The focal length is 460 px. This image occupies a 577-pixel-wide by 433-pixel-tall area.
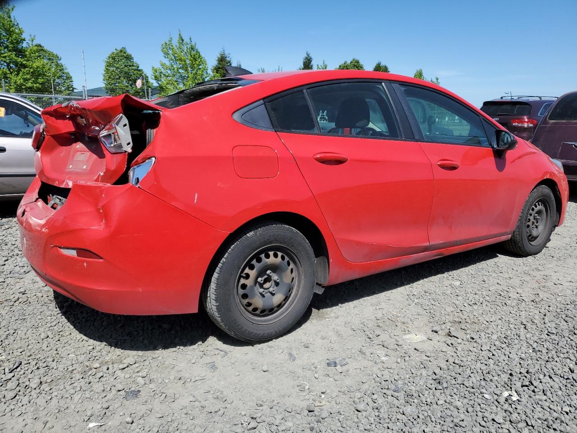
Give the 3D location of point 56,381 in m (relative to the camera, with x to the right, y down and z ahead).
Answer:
(-1.22, 0.87, 2.42)

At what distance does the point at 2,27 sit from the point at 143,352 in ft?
138

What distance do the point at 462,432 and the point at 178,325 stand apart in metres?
1.83

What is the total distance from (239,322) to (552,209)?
12.1 ft

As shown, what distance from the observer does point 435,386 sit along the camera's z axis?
2.41 meters

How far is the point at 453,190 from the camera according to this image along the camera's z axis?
3553 millimetres

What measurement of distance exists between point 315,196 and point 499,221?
2.19 metres

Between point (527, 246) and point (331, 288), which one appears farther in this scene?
point (527, 246)

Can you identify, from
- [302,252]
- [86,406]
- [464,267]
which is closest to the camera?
[86,406]

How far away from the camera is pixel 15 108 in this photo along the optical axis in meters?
5.98

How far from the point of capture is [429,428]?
2.10m

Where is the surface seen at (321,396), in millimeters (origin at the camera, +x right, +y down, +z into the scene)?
(168, 913, 2332)

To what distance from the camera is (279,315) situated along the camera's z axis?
112 inches

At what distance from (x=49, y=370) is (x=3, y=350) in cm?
40

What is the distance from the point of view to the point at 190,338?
9.55ft

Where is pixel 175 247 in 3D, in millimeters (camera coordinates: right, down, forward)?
(-577, 157, 2342)

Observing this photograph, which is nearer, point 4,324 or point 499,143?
point 4,324

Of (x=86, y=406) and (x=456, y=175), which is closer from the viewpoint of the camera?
(x=86, y=406)

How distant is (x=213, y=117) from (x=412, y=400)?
1.79m

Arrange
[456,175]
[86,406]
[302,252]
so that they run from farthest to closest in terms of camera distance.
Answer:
[456,175] > [302,252] > [86,406]

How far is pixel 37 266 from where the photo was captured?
261 centimetres

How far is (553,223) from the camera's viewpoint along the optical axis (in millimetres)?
4773

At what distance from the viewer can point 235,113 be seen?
2.60 m
